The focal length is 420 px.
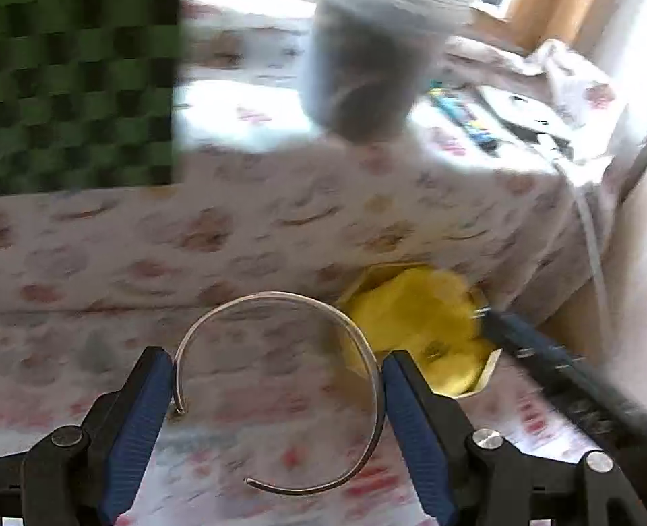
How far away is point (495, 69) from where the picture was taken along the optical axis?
0.34m

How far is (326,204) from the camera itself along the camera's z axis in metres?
0.25

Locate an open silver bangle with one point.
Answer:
(369, 371)

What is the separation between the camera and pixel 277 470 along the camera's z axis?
0.795ft

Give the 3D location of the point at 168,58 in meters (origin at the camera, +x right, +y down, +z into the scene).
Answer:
(-0.054, -0.074, 0.128)

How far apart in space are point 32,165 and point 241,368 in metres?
0.19

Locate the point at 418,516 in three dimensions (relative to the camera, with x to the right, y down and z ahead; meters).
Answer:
(0.070, 0.172, 0.241)

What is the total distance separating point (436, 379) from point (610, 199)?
247 millimetres

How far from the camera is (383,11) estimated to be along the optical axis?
17.9 cm

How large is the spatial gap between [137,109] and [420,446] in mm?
148

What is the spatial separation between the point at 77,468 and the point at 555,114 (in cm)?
43.2

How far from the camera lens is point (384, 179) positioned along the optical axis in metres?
0.24

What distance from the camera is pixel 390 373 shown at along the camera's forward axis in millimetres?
114

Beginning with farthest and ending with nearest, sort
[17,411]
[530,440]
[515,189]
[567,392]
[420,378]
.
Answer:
[530,440] > [515,189] > [17,411] > [567,392] > [420,378]

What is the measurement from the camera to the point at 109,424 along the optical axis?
0.07 m

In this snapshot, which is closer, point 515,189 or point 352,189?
point 352,189

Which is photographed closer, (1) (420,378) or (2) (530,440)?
(1) (420,378)

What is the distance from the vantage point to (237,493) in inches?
8.88
